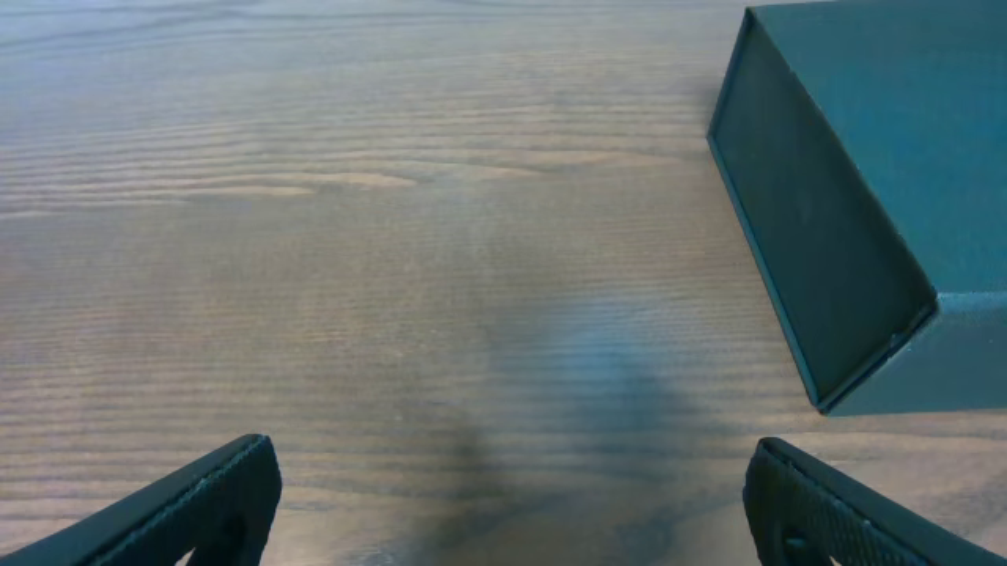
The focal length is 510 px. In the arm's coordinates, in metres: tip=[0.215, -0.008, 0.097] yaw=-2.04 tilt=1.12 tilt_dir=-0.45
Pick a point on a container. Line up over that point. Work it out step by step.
Container: pixel (881, 205)
Spot straight below the gripper: (516, 565)
Offset right in the picture ≈ 0.123 m
Offset up in the picture ≈ 0.091 m
Picture right, in the arm's axes = (cos(yaw), sin(yaw)) = (cos(-2.04), sin(-2.04)) = (-0.452, -0.892)
Picture up, in the arm's axes = (-sin(yaw), cos(yaw)) = (0.892, -0.452)
Move = offset right × picture right + offset up × picture up = 0.123 × (-0.452, -0.892) + 0.091 × (0.892, -0.452) = (0.026, -0.151) m
Target = tip + move = (0.215, -0.008) + (0.026, -0.151) = (0.241, -0.159) m
Distance to move = √(0.026² + (-0.151)²) = 0.153 m
Lined up already (within 0.02 m)? 0.153 ≥ 0.02, so no
